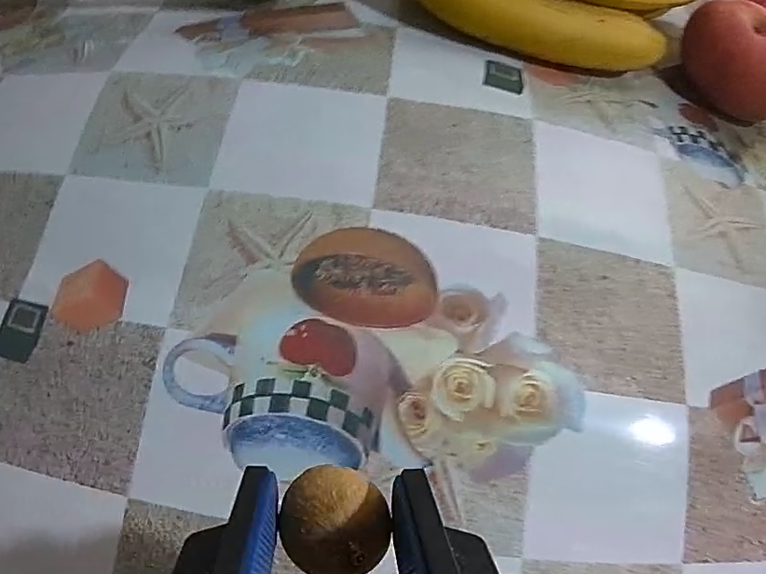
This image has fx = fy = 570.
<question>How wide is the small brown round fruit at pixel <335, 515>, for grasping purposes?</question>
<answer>1.0 inches or so.</answer>
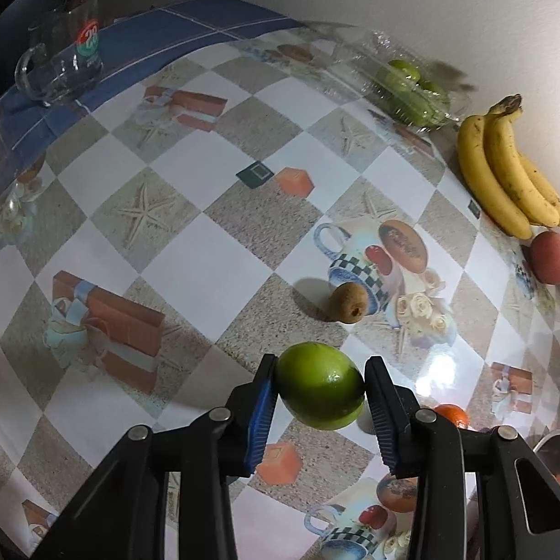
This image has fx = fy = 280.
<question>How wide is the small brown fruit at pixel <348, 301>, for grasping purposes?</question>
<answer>0.9 inches or so.</answer>
